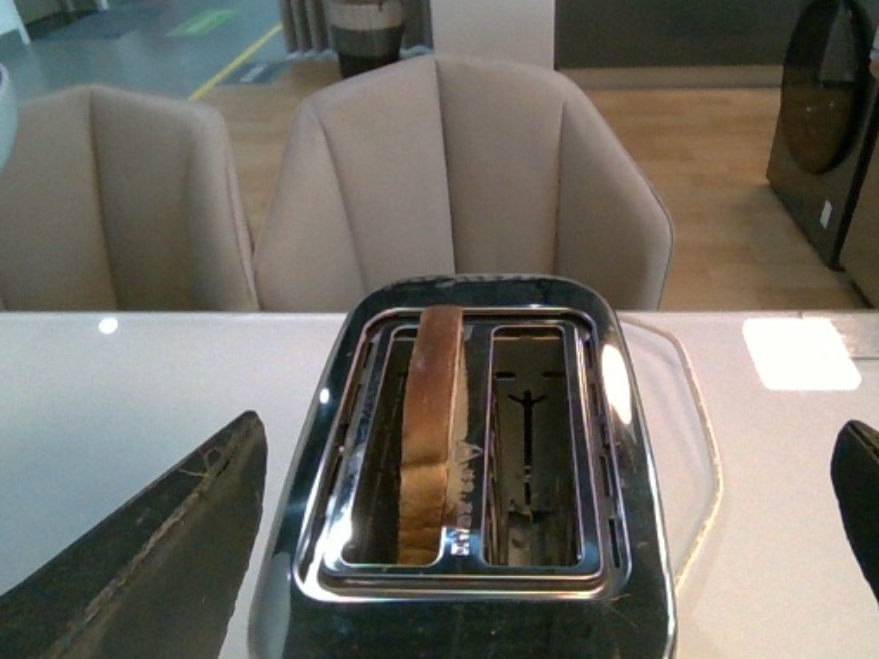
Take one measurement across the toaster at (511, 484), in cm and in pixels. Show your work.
Real size ~ 15.3 cm
Endpoints: (286, 484), (656, 484)
Apparent size = 656 - 286 = 370 px
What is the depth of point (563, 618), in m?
0.23
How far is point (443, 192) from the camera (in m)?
0.88
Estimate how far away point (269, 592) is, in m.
0.24
